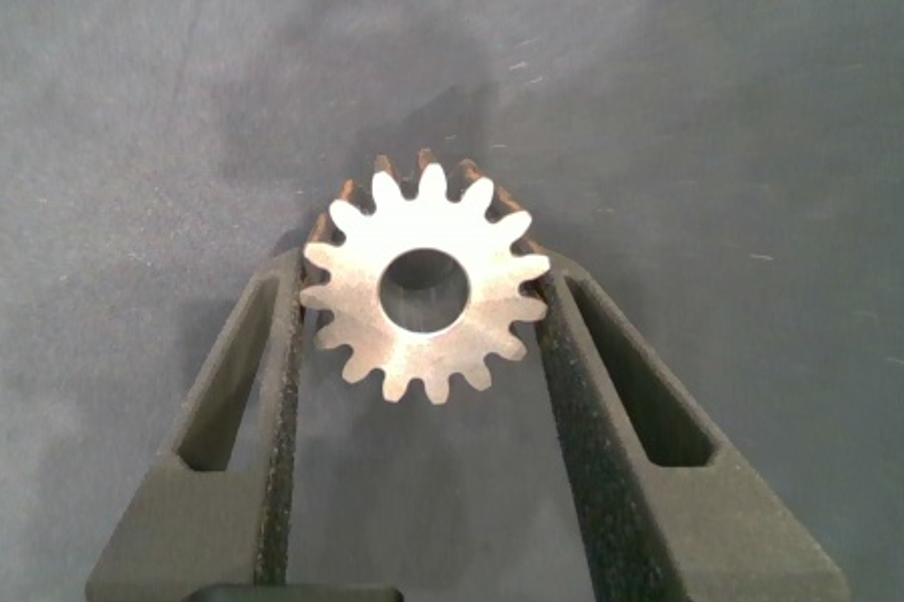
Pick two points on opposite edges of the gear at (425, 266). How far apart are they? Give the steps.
True size ≈ 3.7 cm
Endpoints: (416, 377), (435, 164)
Apparent size = √((435 − 416)² + (377 − 164)²) = 214 px
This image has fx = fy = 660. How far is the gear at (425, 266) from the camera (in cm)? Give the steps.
Distance = focal length × true size ÷ apparent size = 660 × 3.7 ÷ 214 = 11.4 cm
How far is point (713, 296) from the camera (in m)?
0.153
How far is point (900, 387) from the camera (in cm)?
15.7
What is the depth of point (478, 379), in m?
0.115
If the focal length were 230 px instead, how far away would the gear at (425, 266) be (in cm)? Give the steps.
Distance = focal length × true size ÷ apparent size = 230 × 3.7 ÷ 214 = 4.0 cm
